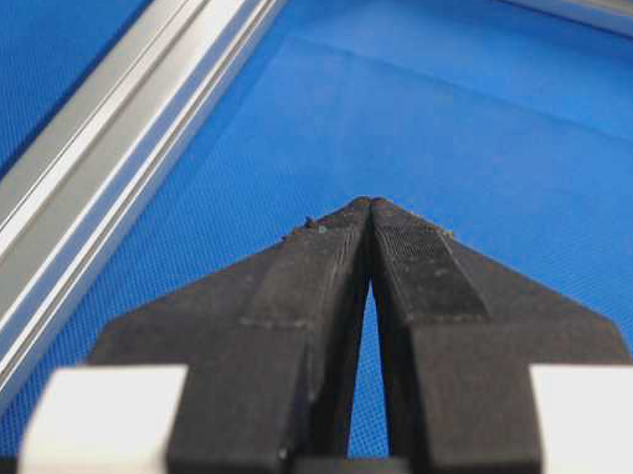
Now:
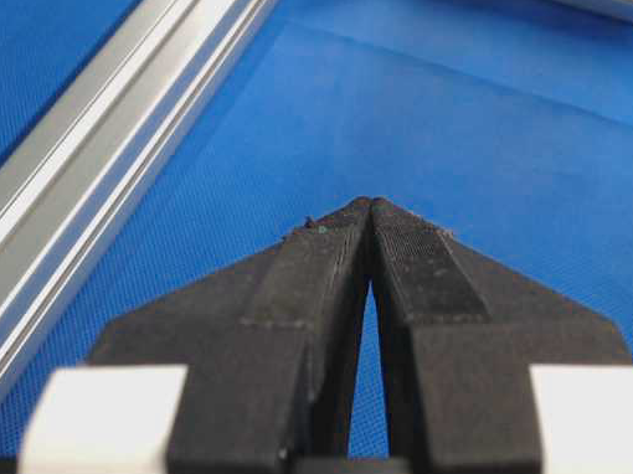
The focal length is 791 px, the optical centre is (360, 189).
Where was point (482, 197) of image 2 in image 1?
[482, 212]
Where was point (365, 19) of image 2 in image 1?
[365, 32]
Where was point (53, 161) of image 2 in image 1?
[53, 176]
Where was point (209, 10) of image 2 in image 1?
[209, 23]
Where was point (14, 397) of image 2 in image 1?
[11, 413]
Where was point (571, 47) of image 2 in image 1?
[571, 61]
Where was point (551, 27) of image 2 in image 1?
[551, 41]
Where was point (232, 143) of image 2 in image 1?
[232, 156]
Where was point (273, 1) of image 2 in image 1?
[273, 14]
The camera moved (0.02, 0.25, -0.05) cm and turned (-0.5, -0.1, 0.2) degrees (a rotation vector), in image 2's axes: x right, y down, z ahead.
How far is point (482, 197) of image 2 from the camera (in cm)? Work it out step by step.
Same point in image 1: (482, 212)
Lens distortion: small
Without the rotation = (482, 212) rotated by (0.5, 0.1, -0.2) degrees = (483, 205)
Shift in y = 205 - 197 = 8 px, too small to triangulate
Depth by eye ~ 26.6 cm
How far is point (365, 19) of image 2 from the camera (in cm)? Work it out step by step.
Same point in image 1: (365, 32)
Lens distortion: small
Without the rotation = (365, 32) rotated by (0.5, 0.1, -0.2) degrees = (366, 25)
Shift in y = 25 - 19 = 6 px, too small to triangulate
Depth by eye ~ 31.7 cm
